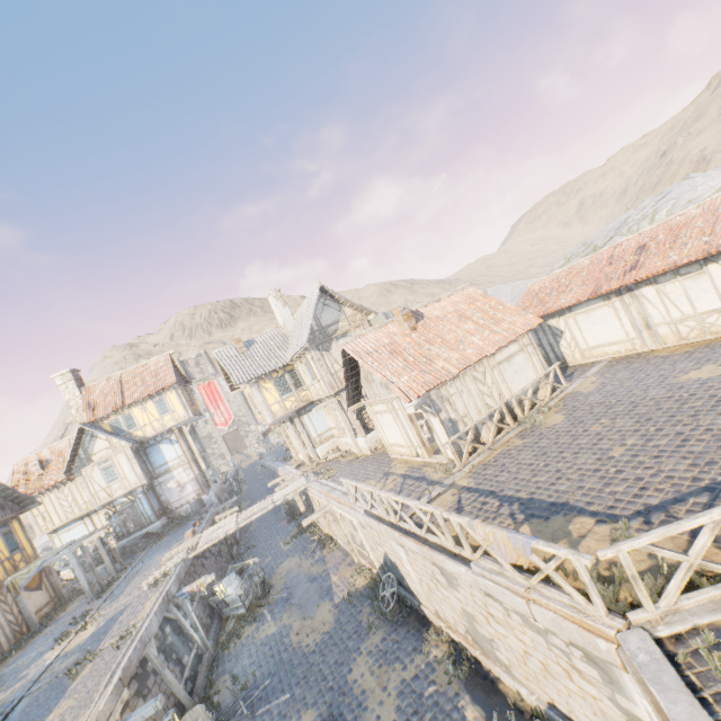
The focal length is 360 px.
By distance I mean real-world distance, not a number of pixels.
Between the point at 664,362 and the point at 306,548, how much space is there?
63.4ft

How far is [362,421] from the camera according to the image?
2088cm

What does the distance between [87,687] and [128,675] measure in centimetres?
128

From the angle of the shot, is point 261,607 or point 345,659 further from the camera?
point 261,607

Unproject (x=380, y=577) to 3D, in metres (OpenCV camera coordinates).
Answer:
(0.80, 8.76, 14.55)

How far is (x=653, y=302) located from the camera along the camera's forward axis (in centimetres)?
1402

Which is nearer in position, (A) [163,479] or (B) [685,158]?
(A) [163,479]

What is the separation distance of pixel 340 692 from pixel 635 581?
9622 mm

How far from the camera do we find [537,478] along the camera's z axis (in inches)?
384

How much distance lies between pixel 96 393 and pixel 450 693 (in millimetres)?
30838

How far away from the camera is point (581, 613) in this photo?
17.7 feet

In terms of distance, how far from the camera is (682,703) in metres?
3.88

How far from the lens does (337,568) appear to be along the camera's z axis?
55.8 ft

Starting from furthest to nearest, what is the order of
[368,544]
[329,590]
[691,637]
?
1. [329,590]
2. [368,544]
3. [691,637]

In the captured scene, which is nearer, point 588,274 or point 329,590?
point 329,590

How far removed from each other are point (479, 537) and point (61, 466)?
109 ft

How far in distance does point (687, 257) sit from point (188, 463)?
32054 mm

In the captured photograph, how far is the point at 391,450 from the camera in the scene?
58.0 ft

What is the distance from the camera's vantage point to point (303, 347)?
19688 mm

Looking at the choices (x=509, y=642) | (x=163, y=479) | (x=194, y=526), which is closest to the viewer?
(x=509, y=642)

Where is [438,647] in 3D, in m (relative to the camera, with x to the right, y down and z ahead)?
(2.22, 8.15, 10.24)

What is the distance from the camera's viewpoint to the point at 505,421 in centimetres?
1390

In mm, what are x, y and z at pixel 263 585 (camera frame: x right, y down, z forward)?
(-4697, 10832, 17375)
